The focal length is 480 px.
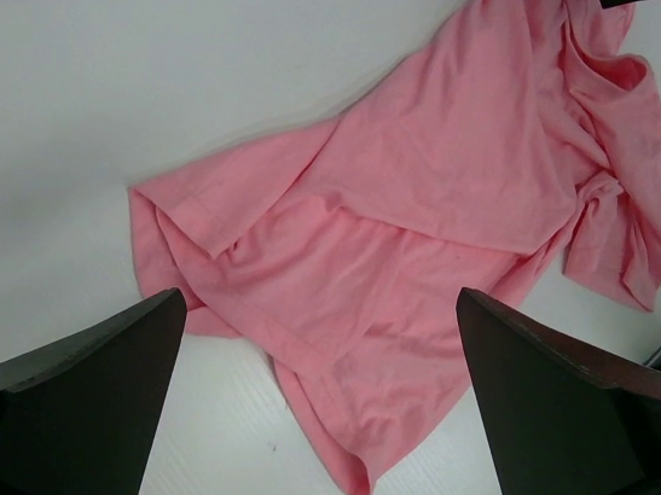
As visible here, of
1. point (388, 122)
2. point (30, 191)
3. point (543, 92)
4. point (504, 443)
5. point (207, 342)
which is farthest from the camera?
point (543, 92)

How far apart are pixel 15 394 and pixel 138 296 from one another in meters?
0.269

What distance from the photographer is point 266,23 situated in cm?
35.4

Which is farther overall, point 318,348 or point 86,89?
point 318,348

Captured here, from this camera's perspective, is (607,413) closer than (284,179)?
Yes

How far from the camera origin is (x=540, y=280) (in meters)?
0.463

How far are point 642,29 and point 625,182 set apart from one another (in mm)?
173

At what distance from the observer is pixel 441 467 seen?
1.389 ft

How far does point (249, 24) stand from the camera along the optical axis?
0.350 m

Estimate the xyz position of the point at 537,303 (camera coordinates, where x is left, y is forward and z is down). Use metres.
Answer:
(-0.200, 0.461, 0.054)

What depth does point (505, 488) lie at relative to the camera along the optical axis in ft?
0.375

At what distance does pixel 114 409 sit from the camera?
4.01 inches

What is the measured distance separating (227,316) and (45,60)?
0.680ft

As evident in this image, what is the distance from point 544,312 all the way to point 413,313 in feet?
0.500

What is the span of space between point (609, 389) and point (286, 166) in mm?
309

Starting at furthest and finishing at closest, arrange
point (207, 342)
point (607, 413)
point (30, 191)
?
point (207, 342)
point (30, 191)
point (607, 413)

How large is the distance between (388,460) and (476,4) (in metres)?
0.406

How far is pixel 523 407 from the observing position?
0.103 m

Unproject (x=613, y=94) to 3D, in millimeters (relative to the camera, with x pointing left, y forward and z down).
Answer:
(-278, 464, -150)

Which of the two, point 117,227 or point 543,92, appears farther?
point 543,92

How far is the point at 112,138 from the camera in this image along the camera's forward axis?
0.317 metres

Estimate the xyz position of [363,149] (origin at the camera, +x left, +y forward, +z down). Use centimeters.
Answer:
(-2.6, 38.0, -7.9)

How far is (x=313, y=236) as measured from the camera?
36.9 centimetres
